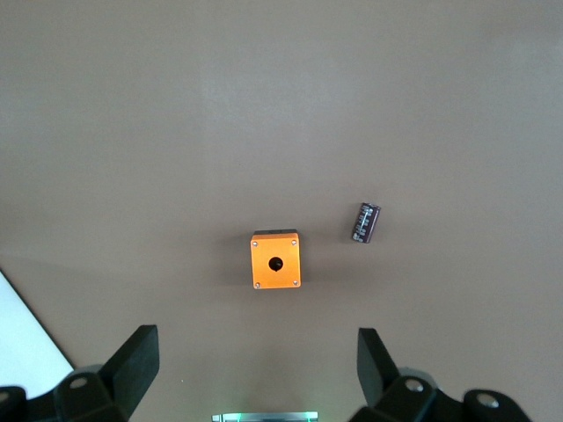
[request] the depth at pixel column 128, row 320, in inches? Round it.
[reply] 23 inches
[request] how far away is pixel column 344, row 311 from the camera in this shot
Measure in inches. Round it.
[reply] 23 inches
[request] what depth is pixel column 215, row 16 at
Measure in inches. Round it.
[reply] 20 inches
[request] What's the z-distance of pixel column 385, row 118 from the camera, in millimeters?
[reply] 535 millimeters
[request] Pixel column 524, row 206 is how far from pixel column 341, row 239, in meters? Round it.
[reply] 0.31 meters
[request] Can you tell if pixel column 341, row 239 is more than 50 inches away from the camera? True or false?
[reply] false
